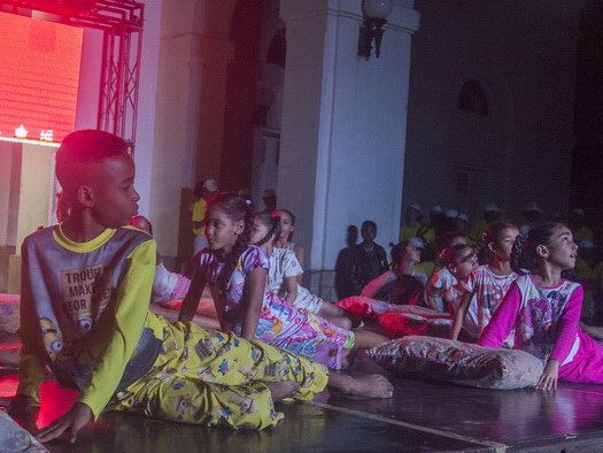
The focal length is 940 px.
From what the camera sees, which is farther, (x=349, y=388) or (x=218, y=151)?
(x=218, y=151)

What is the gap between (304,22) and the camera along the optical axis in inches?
497

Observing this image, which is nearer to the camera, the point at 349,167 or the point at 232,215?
the point at 232,215

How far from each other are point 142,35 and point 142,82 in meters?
0.51

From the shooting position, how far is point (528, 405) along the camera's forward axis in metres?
4.74

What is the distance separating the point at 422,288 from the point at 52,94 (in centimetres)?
460

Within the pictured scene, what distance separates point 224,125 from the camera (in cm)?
1589

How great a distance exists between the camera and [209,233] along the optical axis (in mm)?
5108

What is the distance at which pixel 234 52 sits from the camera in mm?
15841

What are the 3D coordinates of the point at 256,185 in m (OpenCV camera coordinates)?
(-0.80, -0.72, 16.64)

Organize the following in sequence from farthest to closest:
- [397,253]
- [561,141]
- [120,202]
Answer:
[561,141], [397,253], [120,202]

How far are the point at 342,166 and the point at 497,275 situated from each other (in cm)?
556

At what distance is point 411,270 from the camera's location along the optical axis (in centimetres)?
1115

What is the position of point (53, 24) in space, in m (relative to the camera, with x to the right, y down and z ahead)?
(-2.68, -2.19, 10.01)

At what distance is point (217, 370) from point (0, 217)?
8.57m

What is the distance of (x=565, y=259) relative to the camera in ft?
18.5

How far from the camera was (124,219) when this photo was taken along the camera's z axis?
3143mm

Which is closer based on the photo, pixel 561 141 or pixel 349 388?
pixel 349 388

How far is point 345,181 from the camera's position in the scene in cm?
1267

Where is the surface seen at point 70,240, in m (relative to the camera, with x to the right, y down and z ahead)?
(-0.81, 0.05, 3.23)

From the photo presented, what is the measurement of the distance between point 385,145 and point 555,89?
303 inches

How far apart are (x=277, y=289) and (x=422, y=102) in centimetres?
937

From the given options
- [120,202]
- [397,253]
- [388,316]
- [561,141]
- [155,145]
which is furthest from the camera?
[561,141]
